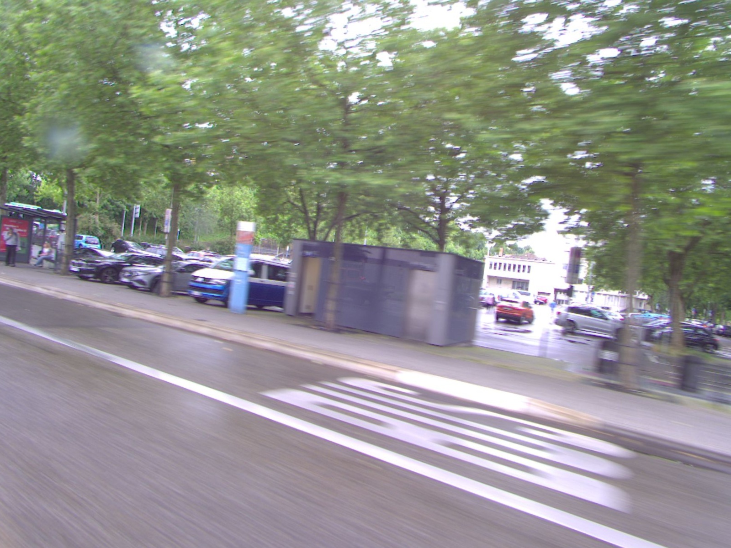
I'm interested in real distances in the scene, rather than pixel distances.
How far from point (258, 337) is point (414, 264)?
5589 millimetres

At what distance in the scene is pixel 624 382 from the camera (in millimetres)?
9056

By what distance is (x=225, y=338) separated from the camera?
387 inches

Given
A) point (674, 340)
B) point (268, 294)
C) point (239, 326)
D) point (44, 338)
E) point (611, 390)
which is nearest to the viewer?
point (44, 338)

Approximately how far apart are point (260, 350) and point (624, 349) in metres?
7.46

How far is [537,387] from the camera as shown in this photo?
7.86m

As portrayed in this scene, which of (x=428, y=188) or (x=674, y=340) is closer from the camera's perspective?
(x=428, y=188)

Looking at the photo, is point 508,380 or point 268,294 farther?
point 268,294

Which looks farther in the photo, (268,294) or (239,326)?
(268,294)

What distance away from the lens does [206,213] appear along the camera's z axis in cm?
5544

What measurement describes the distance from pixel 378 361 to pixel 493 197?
4.92 m

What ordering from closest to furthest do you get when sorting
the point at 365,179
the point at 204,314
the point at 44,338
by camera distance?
the point at 44,338 < the point at 365,179 < the point at 204,314

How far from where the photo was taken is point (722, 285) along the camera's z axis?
2562cm

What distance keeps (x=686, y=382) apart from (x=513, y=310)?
17.4 metres

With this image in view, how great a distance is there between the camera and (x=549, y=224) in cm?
1066

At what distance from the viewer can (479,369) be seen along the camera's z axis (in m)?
9.02

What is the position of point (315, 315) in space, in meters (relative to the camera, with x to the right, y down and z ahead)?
(-1.67, 1.35, 15.25)

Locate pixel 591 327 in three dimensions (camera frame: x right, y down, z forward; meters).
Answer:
(14.04, 3.17, 27.36)

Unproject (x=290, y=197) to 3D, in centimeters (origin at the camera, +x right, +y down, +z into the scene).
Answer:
(-464, -463, 2854)

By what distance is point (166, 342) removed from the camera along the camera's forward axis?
8684 mm

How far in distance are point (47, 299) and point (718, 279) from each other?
31605 mm

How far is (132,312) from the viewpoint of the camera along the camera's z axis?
11752mm

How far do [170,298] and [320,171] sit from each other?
9.61 m
